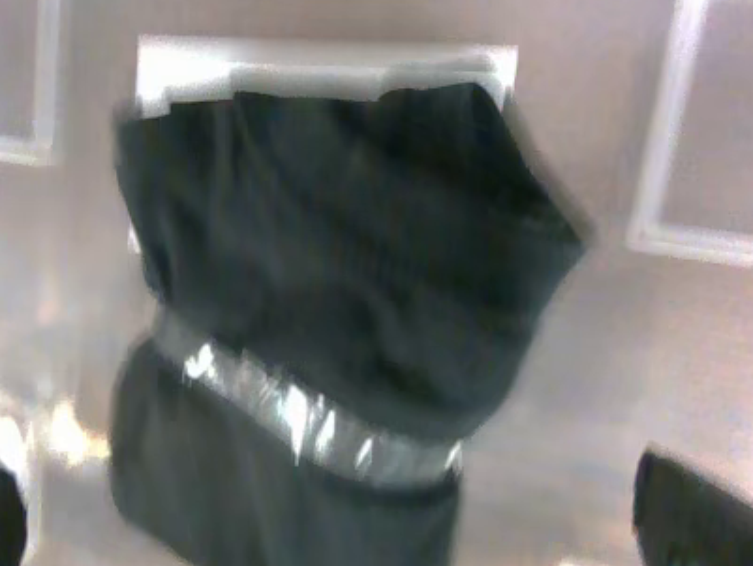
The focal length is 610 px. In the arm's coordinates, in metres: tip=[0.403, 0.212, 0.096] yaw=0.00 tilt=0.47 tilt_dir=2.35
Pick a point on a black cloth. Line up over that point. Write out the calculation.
Black cloth: at (359, 243)
Spot straight below the gripper: (388, 388)
Offset right in the image ≈ -0.009 m
Offset up in the image ≈ 0.037 m
Image right, in the arm's axes = (cos(yaw), sin(yaw)) = (cos(0.00), sin(0.00)) = (1.000, 0.000)
Image up, in the arm's axes = (-sin(yaw), cos(yaw)) = (0.000, 1.000)
Move = offset right * image right + offset up * image up = -0.009 * (1.000, 0.000) + 0.037 * (0.000, 1.000) = (-0.009, 0.037) m
New position = tip + move = (0.403, 0.212) + (-0.009, 0.037) = (0.394, 0.249) m
Length of the move = sqrt((-0.009)^2 + 0.037^2) = 0.038 m
Lined up before moving (within 0.02 m)? 0.038 >= 0.02, so no
